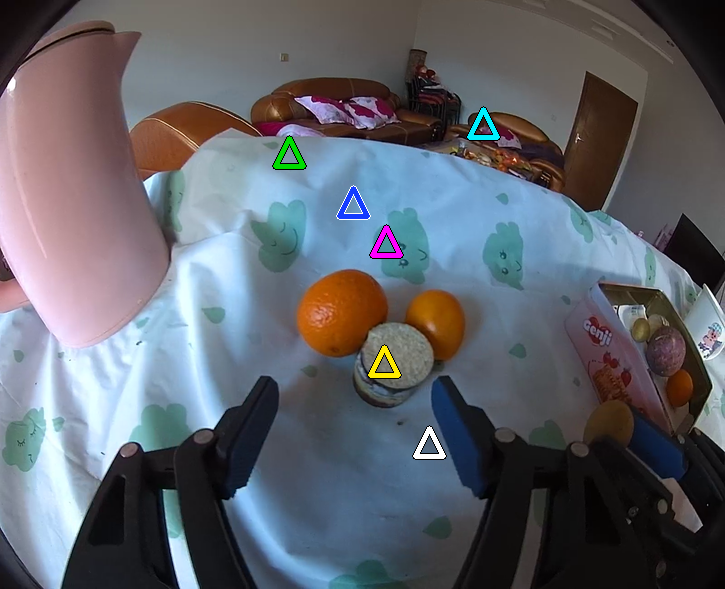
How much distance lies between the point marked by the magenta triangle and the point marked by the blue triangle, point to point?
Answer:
4.0 cm.
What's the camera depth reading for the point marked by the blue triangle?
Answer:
20.6 cm.
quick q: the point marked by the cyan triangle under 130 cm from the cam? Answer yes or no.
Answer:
No.
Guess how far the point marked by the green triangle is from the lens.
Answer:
20.0 cm.
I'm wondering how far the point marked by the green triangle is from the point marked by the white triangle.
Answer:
23.0 cm.
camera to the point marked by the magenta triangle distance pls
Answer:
21.0 cm.
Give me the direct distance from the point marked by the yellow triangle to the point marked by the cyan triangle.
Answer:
404.1 cm.
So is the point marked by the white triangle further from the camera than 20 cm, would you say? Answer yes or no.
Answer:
No.
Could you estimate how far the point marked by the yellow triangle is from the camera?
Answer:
12.0 cm.
